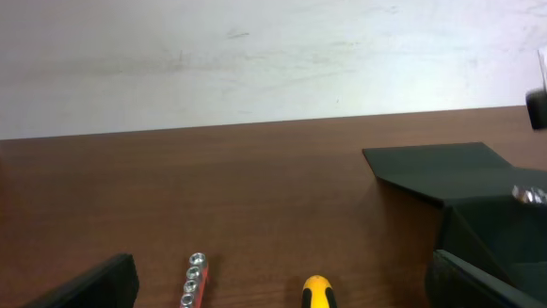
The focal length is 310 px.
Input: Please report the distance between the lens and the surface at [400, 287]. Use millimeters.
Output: 273 mm
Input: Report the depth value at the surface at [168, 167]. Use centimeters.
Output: 48.2 cm
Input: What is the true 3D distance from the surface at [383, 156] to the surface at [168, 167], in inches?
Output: 13.2 in
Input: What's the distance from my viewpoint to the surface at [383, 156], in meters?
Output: 0.474 m
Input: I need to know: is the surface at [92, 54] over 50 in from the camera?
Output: no
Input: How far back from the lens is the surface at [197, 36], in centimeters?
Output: 53.3 cm
